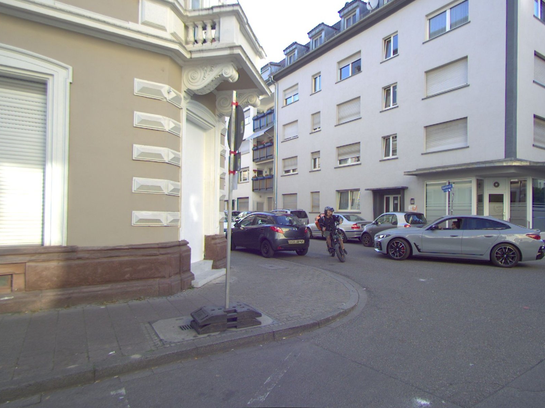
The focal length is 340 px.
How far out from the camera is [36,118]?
527cm

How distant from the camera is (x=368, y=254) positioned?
11.2m

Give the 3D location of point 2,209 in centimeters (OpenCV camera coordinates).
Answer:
(-397, 8, 505)

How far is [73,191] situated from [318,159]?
64.2 ft

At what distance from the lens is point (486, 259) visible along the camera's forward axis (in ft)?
33.5

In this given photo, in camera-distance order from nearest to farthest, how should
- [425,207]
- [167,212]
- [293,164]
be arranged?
[167,212] → [425,207] → [293,164]

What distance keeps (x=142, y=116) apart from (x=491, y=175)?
15.4 meters

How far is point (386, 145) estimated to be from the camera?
20.2 meters

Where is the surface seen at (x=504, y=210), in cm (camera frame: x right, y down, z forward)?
(1052, 28, 1492)

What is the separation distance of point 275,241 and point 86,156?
21.1 ft

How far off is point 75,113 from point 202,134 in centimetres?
306

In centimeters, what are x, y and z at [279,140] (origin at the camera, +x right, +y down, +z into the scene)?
(60, -503, 2787)

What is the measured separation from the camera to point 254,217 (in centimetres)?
1184

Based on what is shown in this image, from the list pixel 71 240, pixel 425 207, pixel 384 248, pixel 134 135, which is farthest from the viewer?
pixel 425 207

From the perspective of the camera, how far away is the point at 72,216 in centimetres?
527

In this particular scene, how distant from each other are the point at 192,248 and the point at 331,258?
4617mm

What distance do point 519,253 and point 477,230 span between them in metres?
1.19

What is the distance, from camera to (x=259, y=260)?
10.1m

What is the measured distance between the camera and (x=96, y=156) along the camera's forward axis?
17.9 feet

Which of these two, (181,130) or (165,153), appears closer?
(165,153)

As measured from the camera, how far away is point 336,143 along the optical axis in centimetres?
2208

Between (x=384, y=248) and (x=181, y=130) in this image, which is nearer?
(x=181, y=130)

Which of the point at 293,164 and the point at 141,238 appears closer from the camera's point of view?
the point at 141,238
